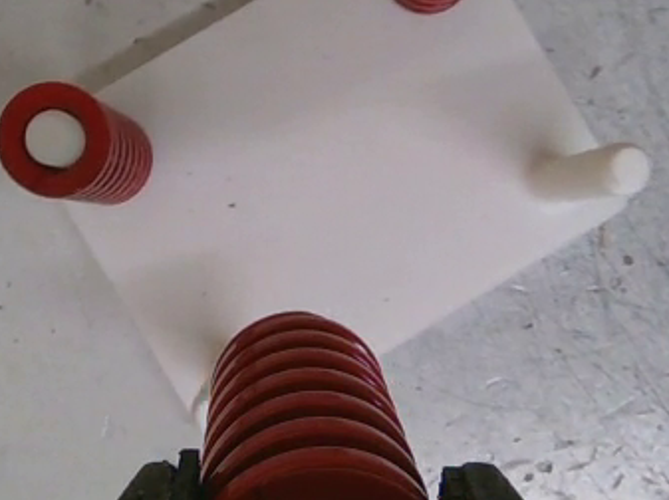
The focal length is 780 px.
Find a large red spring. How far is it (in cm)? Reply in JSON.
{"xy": [110, 171], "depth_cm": 20.4}
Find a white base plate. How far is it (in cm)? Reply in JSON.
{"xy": [348, 137], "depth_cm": 25.0}
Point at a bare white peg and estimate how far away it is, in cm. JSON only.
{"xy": [618, 167], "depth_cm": 19.1}
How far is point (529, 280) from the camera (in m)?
0.266
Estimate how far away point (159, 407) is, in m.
0.261
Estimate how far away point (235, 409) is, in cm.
10.6
